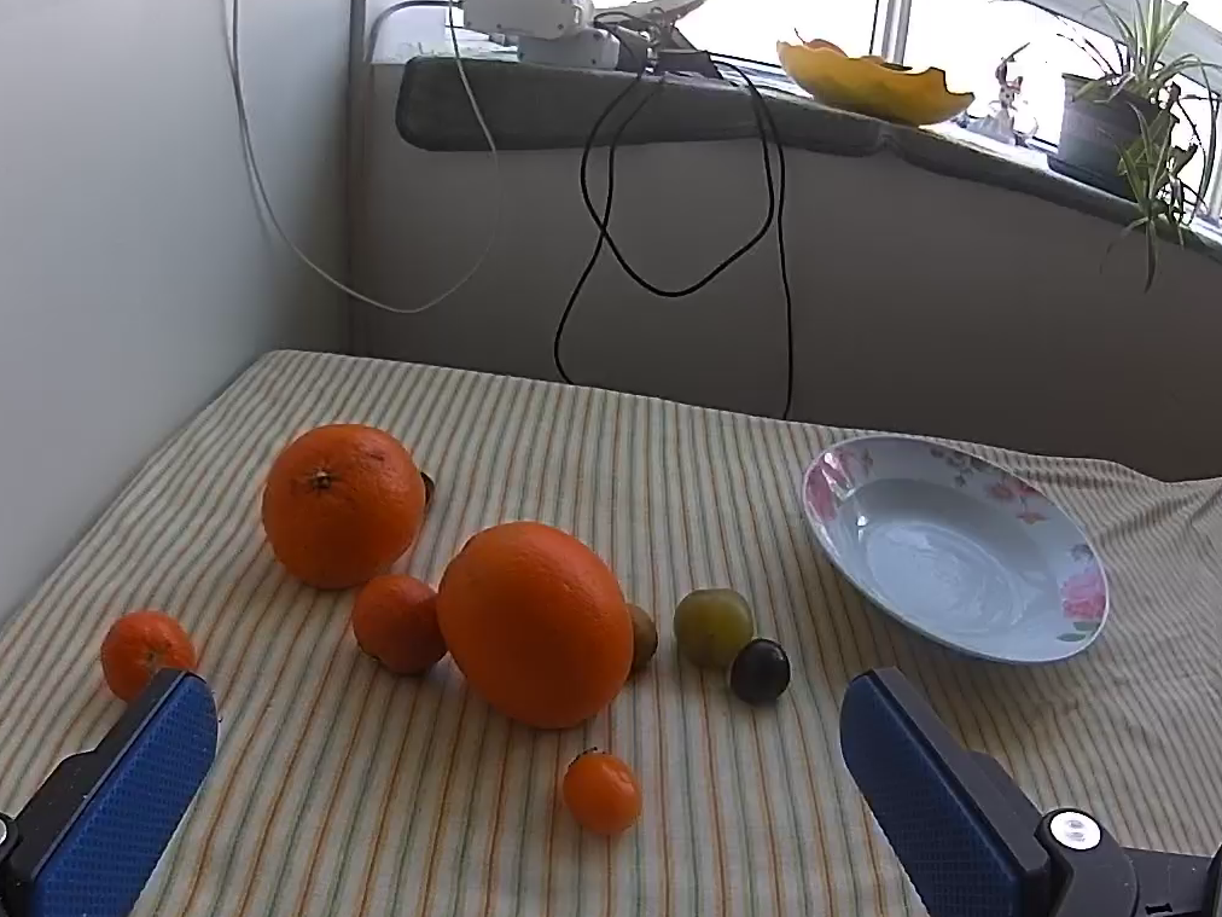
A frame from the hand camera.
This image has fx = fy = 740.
Query: Left or right: which way does the large orange at pixel (534, 617) travel to reach the white flowered plate at pixel (950, 541) in this shot?
Result: right
Query: From the camera's view, does the white flowered plate at pixel (950, 541) sit to the right or to the left of the tiny orange fruit at pixel (394, 617)?
Result: right
Query: If the white flowered plate at pixel (950, 541) were pushed to the large orange at pixel (534, 617), would it move closer to the viewer or farther from the viewer?
Result: closer
Query: I need to know whether the large orange at pixel (534, 617) is narrow enough for fingers that open to 0.15m. Is it?
Result: yes
